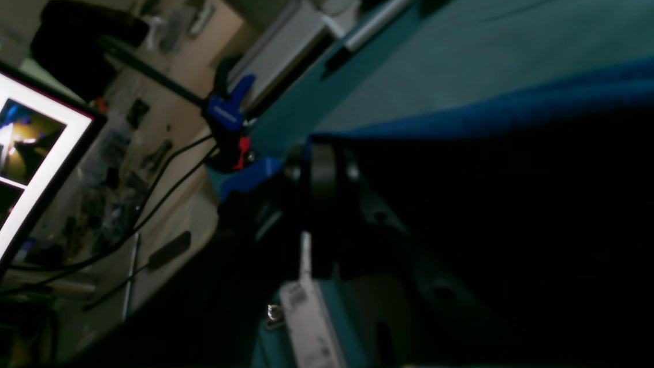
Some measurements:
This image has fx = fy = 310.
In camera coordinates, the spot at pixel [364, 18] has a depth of 0.447 m.
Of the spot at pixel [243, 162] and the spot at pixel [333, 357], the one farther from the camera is the spot at pixel [243, 162].
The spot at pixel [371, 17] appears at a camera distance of 0.434 m.
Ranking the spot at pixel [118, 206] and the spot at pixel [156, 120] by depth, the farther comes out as the spot at pixel [156, 120].
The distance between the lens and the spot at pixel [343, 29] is 0.481 m.
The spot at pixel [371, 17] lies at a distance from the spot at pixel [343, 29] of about 0.059 m.
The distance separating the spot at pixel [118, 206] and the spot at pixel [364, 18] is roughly 0.661 m.
